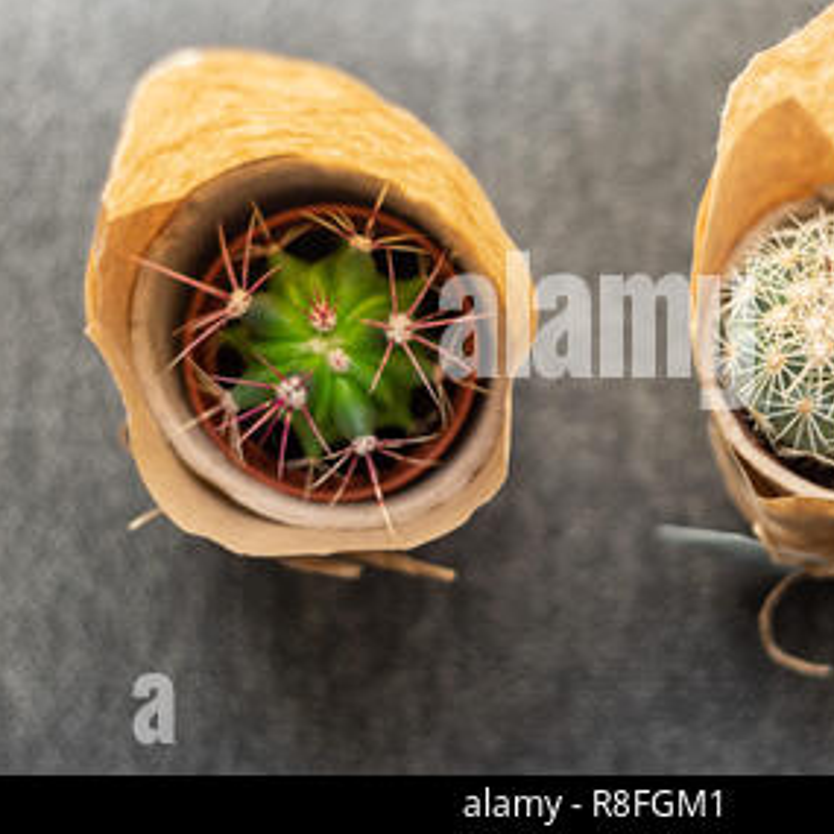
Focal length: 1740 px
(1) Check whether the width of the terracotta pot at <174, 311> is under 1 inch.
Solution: No
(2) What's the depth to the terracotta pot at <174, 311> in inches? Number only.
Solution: 13.2
